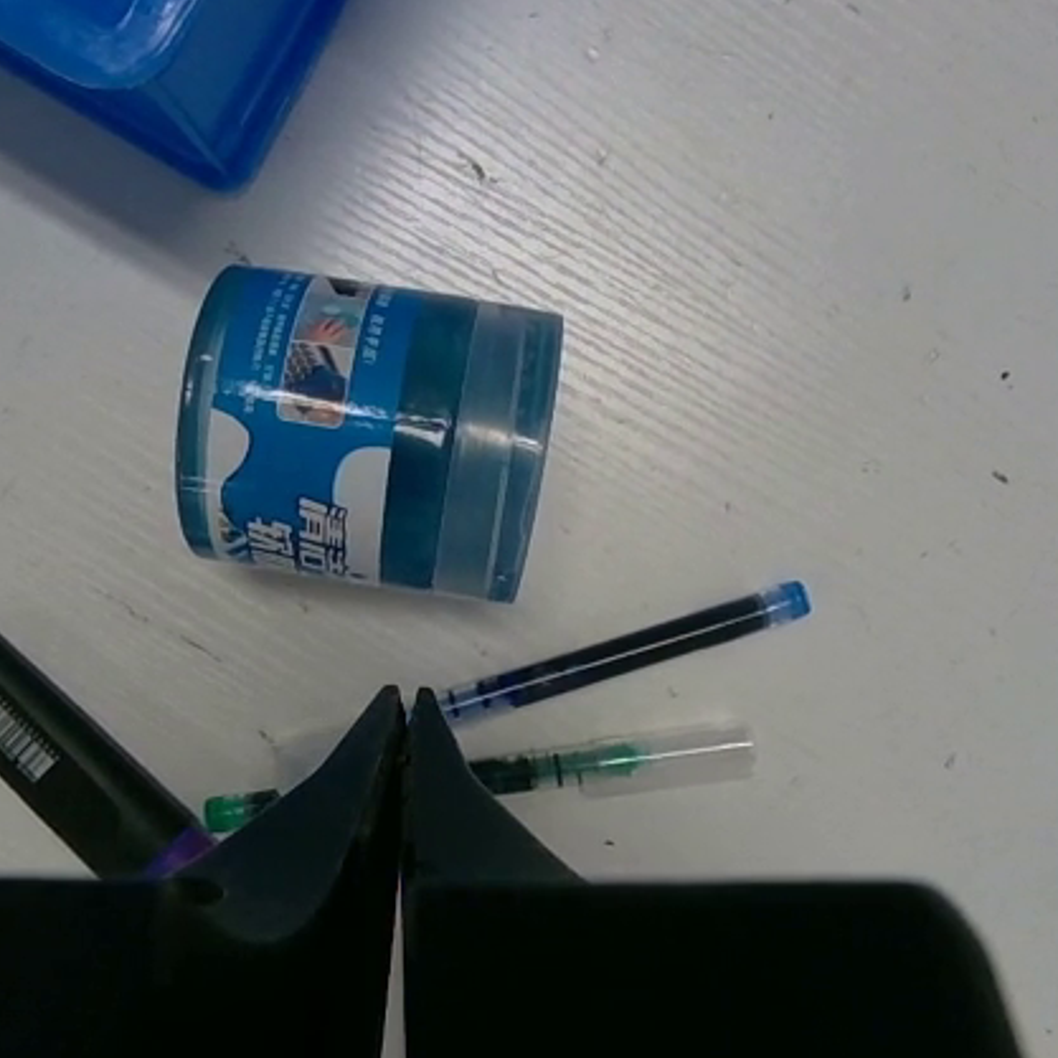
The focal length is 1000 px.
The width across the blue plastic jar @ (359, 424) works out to 2.7 in.
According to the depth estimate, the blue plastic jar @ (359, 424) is 7.3 in from the camera.
